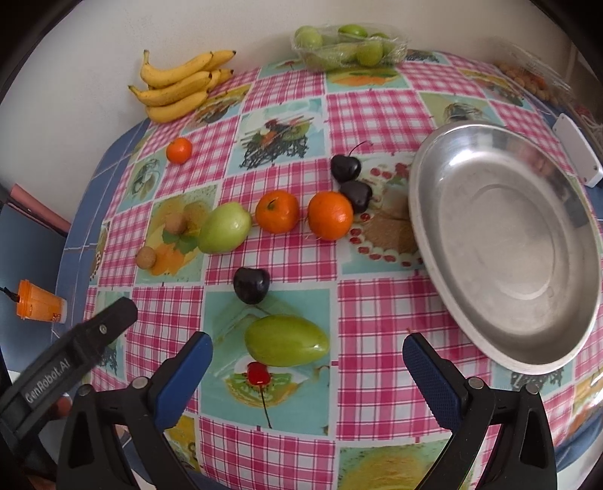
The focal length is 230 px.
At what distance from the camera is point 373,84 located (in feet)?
0.772

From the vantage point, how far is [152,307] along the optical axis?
212 millimetres

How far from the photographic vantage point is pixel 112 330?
9.8cm

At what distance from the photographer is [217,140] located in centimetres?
27.0

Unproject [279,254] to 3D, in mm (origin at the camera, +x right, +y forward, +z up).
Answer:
(-22, 193, 10)

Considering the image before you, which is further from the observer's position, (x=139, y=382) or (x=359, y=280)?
(x=359, y=280)

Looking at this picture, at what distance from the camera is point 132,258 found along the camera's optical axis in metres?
0.246

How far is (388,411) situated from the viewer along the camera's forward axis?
5.27 inches

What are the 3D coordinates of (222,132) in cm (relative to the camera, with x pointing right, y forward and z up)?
(-11.8, 27.2, 18.8)

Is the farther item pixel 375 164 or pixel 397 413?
pixel 375 164

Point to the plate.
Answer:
(505, 241)

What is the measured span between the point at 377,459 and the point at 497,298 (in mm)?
154

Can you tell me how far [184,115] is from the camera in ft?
1.116

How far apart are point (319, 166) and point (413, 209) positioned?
10.9 cm

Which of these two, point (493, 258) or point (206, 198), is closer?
point (493, 258)

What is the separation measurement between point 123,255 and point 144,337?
0.137 m

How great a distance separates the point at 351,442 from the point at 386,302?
11.0 centimetres

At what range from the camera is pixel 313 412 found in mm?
146

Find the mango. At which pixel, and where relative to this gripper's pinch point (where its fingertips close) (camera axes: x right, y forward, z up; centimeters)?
(286, 341), offset (-1.3, 1.0, -1.1)
